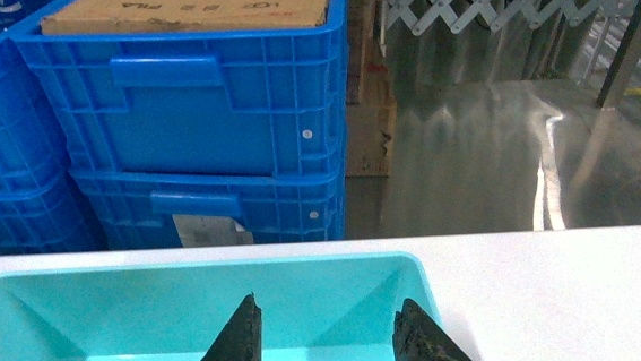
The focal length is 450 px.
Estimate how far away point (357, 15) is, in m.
0.796
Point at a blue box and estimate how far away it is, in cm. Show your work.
Location: (232, 102)
Edges: (58, 116), (345, 56)
Apparent size = sqrt((345 - 58)^2 + (116 - 56)^2) = 293 px
Actual size: about 30.7 cm
Depth = focal length * actual size / apparent size = 450 * 30.7 / 293 = 47.2 cm
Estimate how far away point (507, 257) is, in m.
0.453
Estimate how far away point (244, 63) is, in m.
0.413
